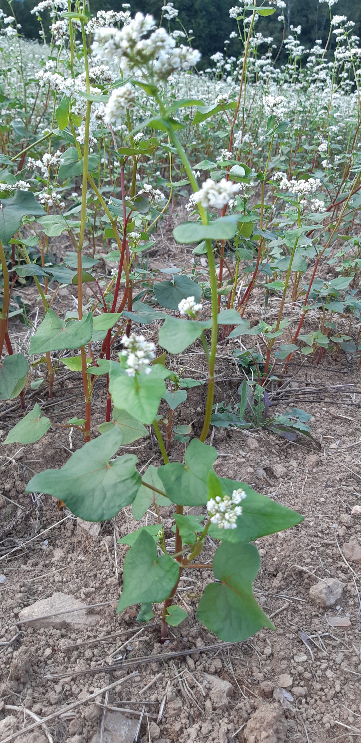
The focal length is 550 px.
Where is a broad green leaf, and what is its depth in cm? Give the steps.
Location: (93, 479)
Edge pixels: (26, 491), (134, 467)
Span in the image = sqrt((134 - 26)**2 + (491 - 467)**2) = 111 px
True span ~ 5.9 cm
Distance = focal length * true span / span in the image = 550 * 5.9 / 111 = 29.2 cm
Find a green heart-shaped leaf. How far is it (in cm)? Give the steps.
Location: (233, 594)
Edge pixels: (231, 642), (235, 544)
Span in the image = sqrt((235 - 231)**2 + (642 - 544)**2) = 98 px
True span ~ 5.5 cm
Distance = focal length * true span / span in the image = 550 * 5.5 / 98 = 30.9 cm
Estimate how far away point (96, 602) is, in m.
0.39
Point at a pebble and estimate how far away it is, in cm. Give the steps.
Location: (54, 610)
Edge pixels: (19, 612), (97, 616)
Span in the image = sqrt((97 - 19)**2 + (616 - 612)**2) = 78 px
True span ~ 5.4 cm
Distance = focal length * true span / span in the image = 550 * 5.4 / 78 = 38.1 cm
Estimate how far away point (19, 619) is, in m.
0.38
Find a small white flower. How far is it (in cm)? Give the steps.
Location: (215, 193)
Edge pixels: (191, 200), (238, 186)
Span in the image = sqrt((238 - 191)**2 + (200 - 186)**2) = 49 px
True span ~ 2.4 cm
Distance = focal length * true span / span in the image = 550 * 2.4 / 49 = 26.9 cm
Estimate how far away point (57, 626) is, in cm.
37.5
